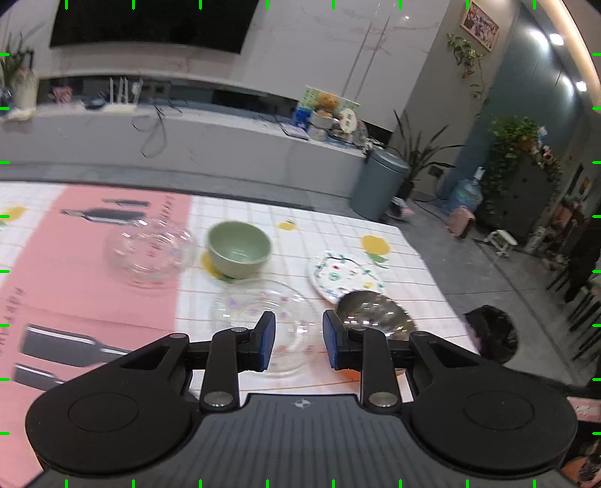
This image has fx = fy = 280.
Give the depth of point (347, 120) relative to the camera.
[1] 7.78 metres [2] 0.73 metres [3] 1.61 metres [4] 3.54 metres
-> 3
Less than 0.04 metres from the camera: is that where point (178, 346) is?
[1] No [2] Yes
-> 1
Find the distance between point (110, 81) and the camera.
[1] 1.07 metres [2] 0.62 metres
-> 1
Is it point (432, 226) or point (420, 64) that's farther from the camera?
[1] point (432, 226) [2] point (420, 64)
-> 1
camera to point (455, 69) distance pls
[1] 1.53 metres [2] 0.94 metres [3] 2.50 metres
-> 1
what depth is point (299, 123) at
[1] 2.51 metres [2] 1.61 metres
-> 2
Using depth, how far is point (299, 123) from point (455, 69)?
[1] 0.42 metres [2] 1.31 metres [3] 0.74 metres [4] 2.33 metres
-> 2
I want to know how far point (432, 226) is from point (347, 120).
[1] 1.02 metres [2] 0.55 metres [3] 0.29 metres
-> 1
